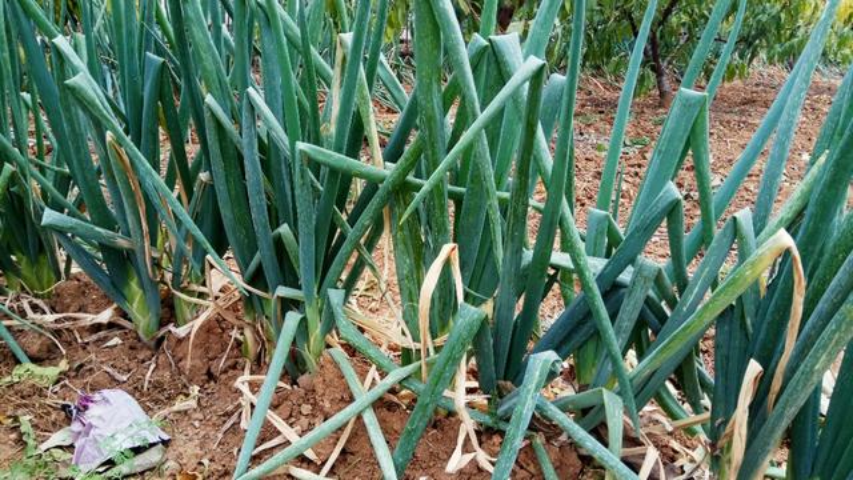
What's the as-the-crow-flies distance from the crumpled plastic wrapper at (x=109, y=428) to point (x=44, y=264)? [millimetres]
335 mm
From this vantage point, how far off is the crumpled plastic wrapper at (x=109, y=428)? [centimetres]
133.7 cm
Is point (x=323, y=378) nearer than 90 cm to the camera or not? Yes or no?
no
